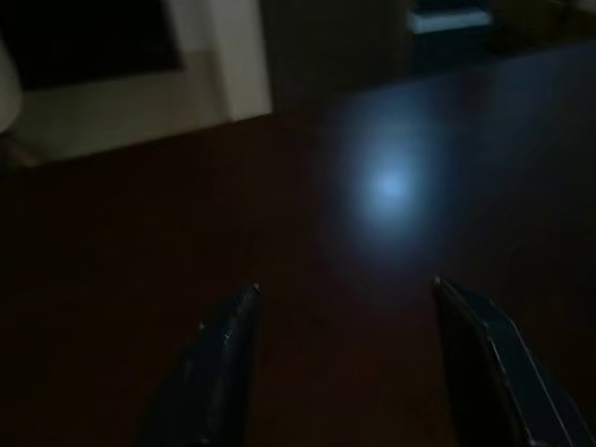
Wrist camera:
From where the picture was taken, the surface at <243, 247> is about 34 centimeters away.
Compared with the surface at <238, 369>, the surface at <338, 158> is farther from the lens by 33 centimeters.
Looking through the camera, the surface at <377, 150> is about 42 centimeters away.
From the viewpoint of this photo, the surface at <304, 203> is 37 centimeters away.
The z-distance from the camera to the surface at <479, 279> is 30 centimeters.
